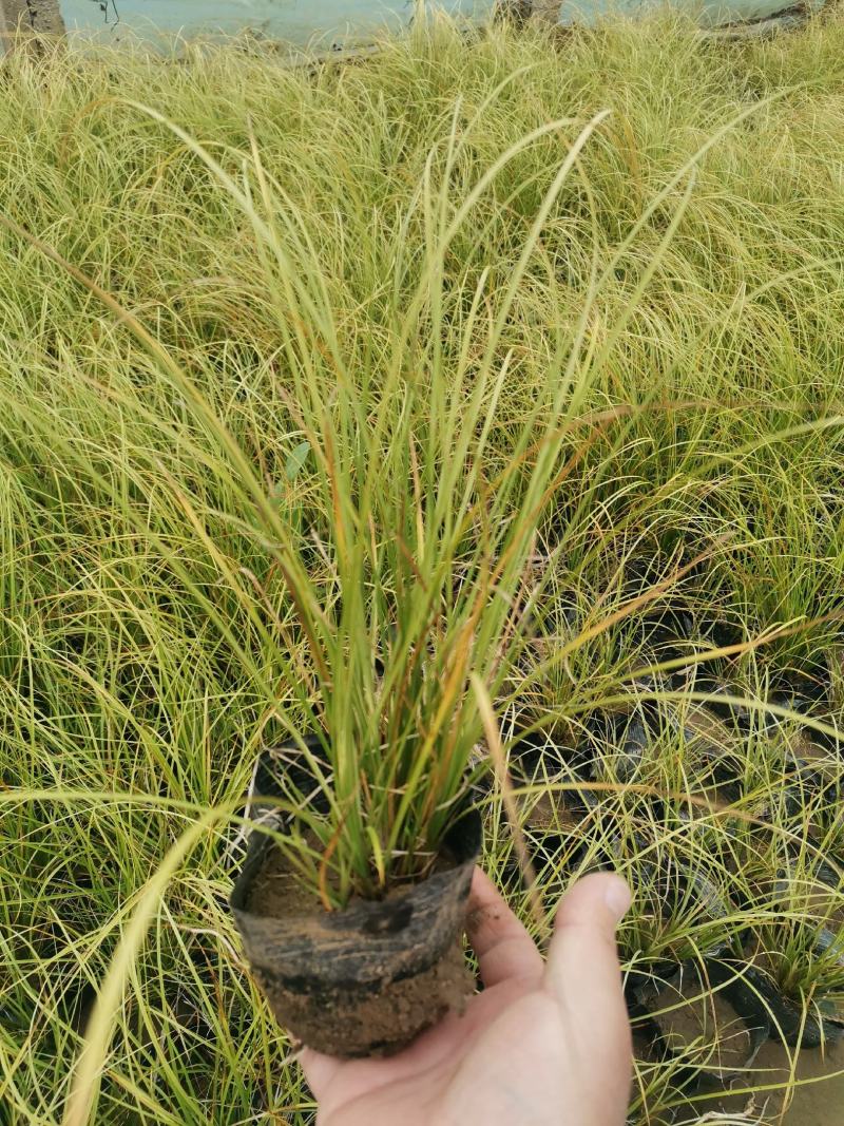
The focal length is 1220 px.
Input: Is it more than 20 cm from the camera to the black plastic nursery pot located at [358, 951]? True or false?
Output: true
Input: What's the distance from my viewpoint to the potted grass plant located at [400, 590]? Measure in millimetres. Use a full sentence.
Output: The range from the camera to the potted grass plant located at [400, 590] is 488 mm.
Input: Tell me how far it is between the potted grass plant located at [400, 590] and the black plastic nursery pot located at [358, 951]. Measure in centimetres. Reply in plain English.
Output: Straight-line distance, the potted grass plant located at [400, 590] to the black plastic nursery pot located at [358, 951]: 13.8 cm.
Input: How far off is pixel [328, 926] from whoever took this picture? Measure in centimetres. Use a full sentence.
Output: In camera coordinates, pixel [328, 926] has a depth of 43.7 cm.
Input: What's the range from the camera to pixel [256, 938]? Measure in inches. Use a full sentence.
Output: Pixel [256, 938] sits 17.2 in from the camera.
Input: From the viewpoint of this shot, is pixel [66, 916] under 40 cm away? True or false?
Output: false
